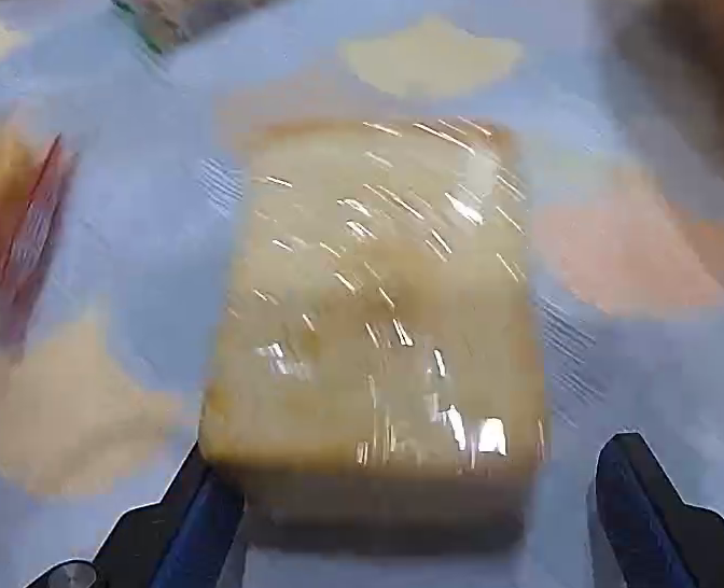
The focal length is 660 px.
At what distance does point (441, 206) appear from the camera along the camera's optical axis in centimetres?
11.8

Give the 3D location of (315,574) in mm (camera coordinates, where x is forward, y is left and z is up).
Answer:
(120, 10, -54)

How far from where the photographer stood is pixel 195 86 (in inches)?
7.93

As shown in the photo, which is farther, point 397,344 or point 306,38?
point 306,38

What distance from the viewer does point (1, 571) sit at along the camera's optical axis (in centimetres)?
12.2

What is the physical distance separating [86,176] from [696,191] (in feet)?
0.568

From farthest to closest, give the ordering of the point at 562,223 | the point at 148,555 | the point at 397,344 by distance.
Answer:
the point at 562,223 > the point at 397,344 > the point at 148,555

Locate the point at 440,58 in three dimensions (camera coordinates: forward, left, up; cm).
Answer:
(19.8, -2.4, 7.4)

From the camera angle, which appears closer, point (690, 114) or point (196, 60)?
point (690, 114)

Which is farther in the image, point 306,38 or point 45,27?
point 45,27

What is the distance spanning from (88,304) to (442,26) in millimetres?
141

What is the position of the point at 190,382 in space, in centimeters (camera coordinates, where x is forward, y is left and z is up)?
(14.5, 3.9, -2.0)

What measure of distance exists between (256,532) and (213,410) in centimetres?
3.7

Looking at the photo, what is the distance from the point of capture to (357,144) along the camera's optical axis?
0.128 metres

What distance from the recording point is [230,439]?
9.9 cm

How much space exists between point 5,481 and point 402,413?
99 mm

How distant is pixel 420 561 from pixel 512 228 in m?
0.065

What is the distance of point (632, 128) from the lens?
0.174 metres

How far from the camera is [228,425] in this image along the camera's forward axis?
3.95 inches

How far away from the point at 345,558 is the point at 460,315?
54 millimetres

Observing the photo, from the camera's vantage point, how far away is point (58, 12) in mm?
240

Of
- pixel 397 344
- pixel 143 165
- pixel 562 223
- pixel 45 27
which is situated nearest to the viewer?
pixel 397 344

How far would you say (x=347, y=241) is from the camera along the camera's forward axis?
11.6 centimetres
